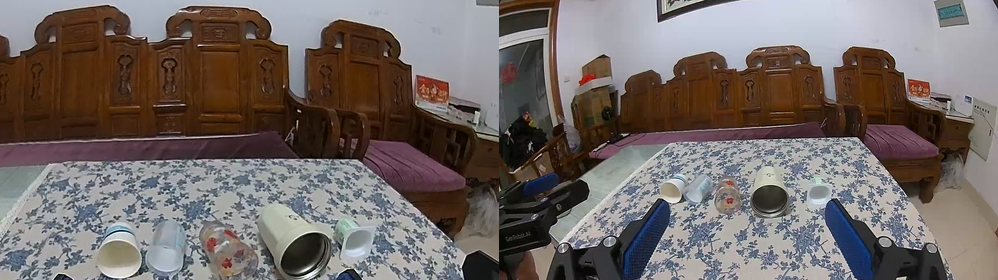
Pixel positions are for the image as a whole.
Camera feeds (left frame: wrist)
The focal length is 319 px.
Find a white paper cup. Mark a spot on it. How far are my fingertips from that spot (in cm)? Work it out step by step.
Where the fingertips would meet: at (206, 268), depth ≈ 13.1 cm
White paper cup: at (119, 252), depth ≈ 46.9 cm
Ahead = object depth - fingertip depth = 46.9 - 13.1 = 33.8 cm
Right of the fingertips ≈ -13.4 cm
Down from the fingertips ≈ 6.7 cm
Distance = √(ahead² + right² + down²) = √(33.8² + (-13.4)² + 6.7²) = 37.0 cm
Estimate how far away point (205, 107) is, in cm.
153.4
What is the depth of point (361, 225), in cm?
62.5
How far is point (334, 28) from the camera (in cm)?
146.5
